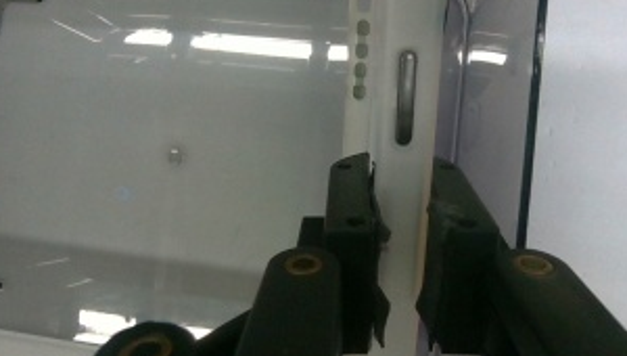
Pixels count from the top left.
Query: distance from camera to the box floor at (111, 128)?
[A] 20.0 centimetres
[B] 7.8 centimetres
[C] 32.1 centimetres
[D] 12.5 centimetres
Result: A
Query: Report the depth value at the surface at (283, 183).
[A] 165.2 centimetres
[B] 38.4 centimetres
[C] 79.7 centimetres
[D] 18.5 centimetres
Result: D
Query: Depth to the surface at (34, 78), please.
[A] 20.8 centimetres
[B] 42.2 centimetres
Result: A
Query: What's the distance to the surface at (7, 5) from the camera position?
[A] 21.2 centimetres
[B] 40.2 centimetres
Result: A
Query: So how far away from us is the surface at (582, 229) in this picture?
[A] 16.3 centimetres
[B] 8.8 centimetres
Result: A
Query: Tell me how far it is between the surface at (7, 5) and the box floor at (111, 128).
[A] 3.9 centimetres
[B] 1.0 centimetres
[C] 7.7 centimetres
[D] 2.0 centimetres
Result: C
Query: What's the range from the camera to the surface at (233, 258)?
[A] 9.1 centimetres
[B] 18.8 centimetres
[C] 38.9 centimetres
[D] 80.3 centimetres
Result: B
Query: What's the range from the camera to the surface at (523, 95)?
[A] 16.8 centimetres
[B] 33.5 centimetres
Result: A
